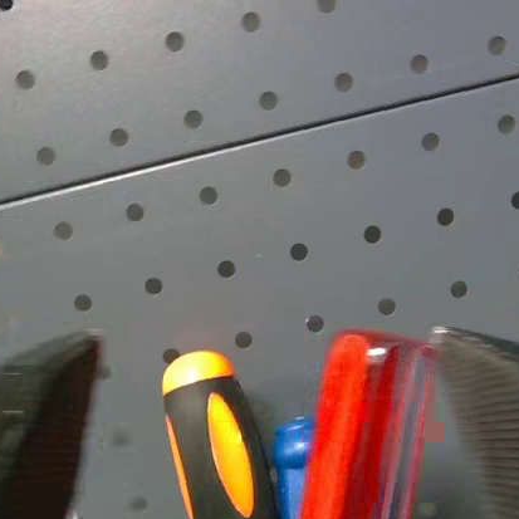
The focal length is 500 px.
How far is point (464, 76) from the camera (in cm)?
19.6
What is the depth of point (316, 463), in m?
0.131
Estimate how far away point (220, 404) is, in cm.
16.5
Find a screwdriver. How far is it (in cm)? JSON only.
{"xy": [216, 449], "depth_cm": 16.1}
